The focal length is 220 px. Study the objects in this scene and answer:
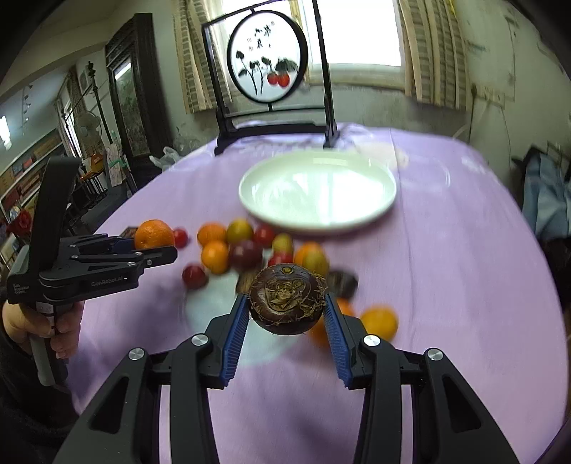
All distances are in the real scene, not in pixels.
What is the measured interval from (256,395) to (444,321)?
18.8 centimetres

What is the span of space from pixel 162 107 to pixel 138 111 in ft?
0.637

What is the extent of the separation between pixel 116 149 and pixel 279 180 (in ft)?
6.132

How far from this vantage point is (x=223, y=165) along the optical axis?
20.28 inches

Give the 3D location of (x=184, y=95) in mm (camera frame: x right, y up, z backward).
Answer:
(-623, 905, -1013)

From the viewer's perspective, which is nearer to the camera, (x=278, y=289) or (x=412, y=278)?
(x=278, y=289)

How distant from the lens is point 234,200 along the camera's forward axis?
0.384m

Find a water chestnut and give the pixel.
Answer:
[287, 298]

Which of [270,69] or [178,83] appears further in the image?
[178,83]

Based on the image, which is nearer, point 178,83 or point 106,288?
point 106,288

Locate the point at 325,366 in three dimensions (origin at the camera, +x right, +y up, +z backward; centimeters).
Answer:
(3.3, -10.5, -16.5)

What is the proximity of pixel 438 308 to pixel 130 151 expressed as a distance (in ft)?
7.099

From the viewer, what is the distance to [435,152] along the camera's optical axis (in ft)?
1.371

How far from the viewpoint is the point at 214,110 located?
1.201 m

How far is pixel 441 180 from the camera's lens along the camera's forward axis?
13.13 inches

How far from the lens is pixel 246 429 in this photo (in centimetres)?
12.8

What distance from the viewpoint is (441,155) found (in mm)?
404

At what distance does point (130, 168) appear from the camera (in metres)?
1.550
